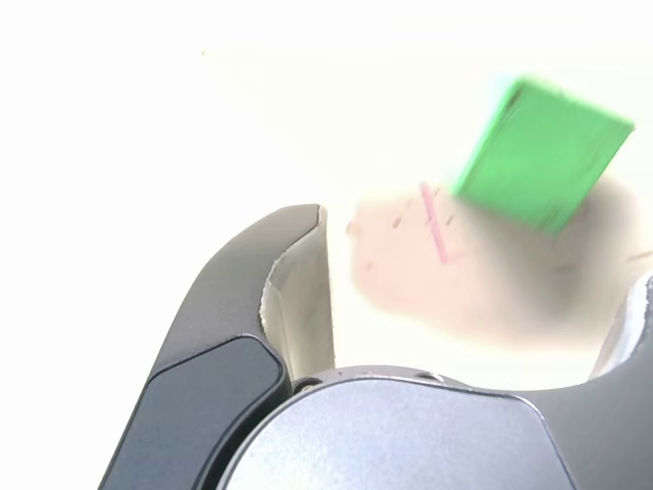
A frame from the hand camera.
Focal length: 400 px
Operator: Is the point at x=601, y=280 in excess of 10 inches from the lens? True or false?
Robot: False
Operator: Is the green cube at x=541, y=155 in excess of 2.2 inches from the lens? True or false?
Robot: True
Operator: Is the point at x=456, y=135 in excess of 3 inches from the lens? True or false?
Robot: True
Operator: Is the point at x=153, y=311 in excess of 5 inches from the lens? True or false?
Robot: True
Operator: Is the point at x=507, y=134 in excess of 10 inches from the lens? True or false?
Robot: False
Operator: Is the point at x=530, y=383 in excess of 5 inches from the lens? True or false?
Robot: True
